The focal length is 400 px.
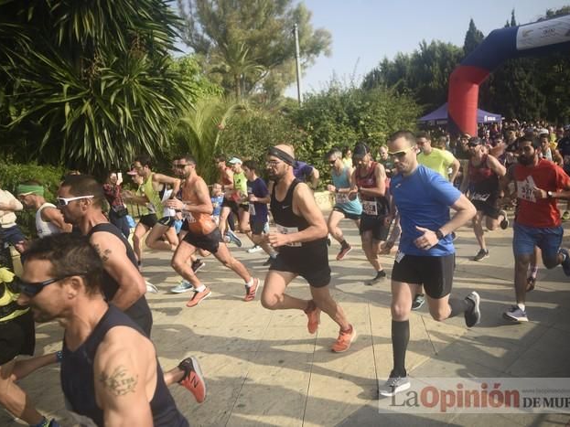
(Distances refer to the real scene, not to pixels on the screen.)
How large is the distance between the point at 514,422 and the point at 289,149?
2.59m

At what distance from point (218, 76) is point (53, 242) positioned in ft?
90.1

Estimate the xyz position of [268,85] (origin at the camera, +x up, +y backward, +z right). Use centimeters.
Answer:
(1071, -3359, -136)

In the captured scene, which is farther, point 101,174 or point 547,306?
point 101,174

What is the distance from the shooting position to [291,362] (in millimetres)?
3482

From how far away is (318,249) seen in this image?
3453mm

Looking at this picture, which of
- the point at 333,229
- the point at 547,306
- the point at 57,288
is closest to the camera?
the point at 57,288

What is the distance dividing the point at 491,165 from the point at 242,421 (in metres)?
4.77

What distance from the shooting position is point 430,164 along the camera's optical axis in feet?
20.8

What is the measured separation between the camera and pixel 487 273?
5378 mm

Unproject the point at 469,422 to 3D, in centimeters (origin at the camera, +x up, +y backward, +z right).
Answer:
(-138, -260, 122)

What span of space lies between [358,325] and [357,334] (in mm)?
199

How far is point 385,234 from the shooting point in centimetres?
513

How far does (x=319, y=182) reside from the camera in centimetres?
1252

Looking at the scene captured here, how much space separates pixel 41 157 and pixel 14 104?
44.1 inches

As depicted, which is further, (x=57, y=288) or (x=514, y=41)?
(x=514, y=41)

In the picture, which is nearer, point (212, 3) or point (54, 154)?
point (54, 154)

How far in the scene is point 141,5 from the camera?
357 inches

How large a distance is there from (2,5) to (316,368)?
30.5 ft

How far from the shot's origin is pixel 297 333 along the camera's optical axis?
4.02 metres

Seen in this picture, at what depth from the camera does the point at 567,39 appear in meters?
10.3

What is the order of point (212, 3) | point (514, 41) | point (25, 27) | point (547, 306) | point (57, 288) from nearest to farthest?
point (57, 288) < point (547, 306) < point (25, 27) < point (514, 41) < point (212, 3)

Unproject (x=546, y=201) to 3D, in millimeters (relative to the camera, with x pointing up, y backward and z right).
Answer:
(116, -3823, 2544)
